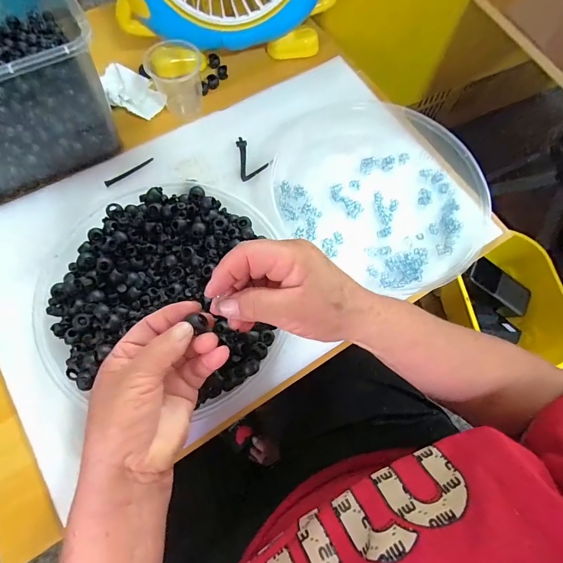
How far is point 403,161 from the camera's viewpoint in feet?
1.423

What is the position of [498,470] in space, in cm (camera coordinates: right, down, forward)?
(12.5, 10.9, 19.8)

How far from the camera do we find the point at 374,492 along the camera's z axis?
0.220 meters

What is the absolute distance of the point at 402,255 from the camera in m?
0.381

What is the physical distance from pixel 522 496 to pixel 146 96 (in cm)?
55.9

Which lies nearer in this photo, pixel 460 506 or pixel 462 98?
pixel 460 506

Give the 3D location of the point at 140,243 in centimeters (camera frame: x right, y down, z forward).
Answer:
(-14.1, -3.8, 34.5)

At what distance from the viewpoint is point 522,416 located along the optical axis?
27.1 centimetres

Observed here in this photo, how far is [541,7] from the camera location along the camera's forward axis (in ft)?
2.067

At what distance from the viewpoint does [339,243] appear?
38.3 centimetres

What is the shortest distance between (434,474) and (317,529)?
0.081m

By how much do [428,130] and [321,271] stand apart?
0.319 meters

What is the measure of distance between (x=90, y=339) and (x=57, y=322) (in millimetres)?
41

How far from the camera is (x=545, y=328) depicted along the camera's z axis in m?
0.667

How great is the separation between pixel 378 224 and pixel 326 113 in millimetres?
172

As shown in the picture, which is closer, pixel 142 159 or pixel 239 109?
pixel 142 159

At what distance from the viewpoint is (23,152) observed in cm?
38.1

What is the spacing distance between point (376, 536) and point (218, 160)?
1.282 feet

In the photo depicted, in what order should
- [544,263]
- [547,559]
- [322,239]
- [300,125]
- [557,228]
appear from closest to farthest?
1. [547,559]
2. [322,239]
3. [300,125]
4. [544,263]
5. [557,228]

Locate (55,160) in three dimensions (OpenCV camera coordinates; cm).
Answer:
(-25.4, -13.6, 38.6)

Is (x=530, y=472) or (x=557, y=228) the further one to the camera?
(x=557, y=228)

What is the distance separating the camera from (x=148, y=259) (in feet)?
1.139

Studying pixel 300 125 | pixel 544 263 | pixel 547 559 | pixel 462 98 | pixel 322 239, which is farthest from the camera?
pixel 462 98
